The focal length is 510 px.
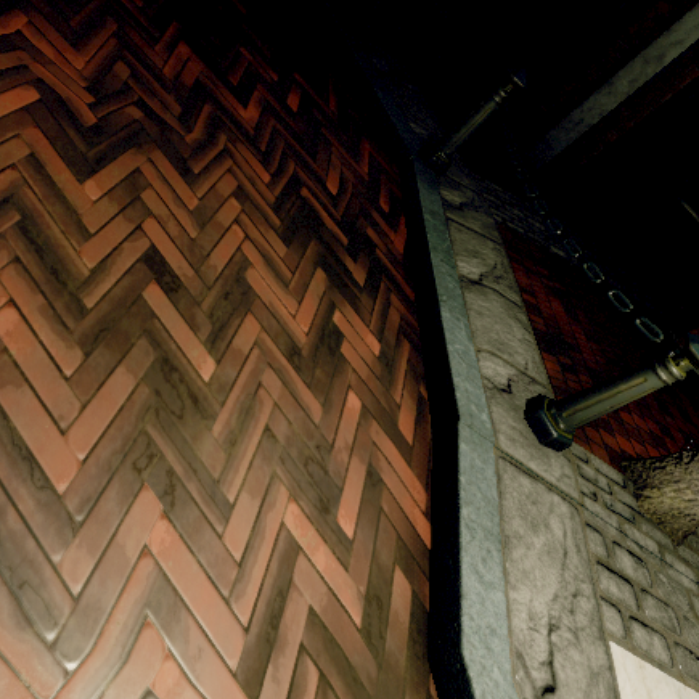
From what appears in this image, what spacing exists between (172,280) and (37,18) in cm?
162

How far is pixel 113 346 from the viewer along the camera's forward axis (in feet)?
5.73

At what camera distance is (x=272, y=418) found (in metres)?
2.06

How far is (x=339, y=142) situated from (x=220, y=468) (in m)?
2.78

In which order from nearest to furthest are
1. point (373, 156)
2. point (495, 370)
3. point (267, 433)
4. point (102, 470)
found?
point (102, 470) → point (267, 433) → point (495, 370) → point (373, 156)

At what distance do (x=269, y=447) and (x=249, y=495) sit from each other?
0.21m

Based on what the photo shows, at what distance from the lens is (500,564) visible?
2.24 m

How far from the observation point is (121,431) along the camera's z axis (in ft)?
5.34

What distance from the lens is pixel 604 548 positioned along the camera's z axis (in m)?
2.85

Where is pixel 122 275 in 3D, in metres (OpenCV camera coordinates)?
(-0.89, -0.29, 1.92)

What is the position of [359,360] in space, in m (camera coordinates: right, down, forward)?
(0.04, 0.05, 2.59)

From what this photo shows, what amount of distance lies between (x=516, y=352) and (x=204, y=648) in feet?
8.18

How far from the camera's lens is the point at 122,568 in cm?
145

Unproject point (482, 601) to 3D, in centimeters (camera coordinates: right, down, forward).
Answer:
(48, 93, 207)

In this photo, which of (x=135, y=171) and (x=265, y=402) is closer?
(x=265, y=402)

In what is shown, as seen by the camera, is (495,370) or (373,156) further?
(373,156)

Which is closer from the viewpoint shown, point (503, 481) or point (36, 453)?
point (36, 453)

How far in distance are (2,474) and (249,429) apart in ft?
2.75

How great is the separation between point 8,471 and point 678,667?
304 centimetres

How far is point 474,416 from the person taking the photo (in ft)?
8.69

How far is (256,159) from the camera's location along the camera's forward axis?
291 centimetres

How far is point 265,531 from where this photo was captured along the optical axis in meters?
1.80

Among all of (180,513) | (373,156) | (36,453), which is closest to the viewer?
(36,453)
